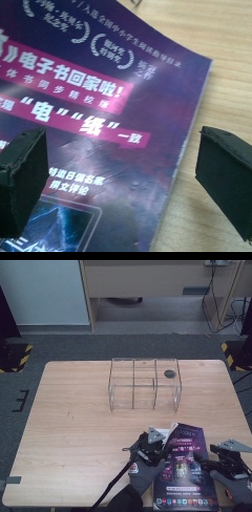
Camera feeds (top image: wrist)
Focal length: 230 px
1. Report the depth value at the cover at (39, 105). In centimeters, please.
14
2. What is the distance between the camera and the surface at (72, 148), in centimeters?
13
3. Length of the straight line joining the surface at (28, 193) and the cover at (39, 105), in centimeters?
8
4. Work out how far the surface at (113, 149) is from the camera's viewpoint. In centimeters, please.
13
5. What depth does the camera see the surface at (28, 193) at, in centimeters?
7
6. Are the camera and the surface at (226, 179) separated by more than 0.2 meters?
no
